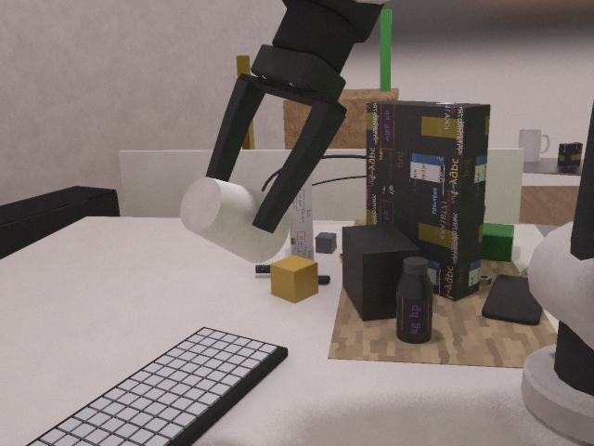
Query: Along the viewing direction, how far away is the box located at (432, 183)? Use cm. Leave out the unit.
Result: 79.2
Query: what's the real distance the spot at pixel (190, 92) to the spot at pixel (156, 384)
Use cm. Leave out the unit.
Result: 360.6
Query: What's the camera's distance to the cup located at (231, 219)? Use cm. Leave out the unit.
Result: 43.4
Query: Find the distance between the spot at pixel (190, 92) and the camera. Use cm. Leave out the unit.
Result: 396.8
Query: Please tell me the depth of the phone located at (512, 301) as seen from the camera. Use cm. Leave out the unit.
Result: 77.7
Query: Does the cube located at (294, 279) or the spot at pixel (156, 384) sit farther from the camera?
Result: cube located at (294, 279)
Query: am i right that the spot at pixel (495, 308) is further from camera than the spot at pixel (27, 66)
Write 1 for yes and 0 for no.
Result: 0
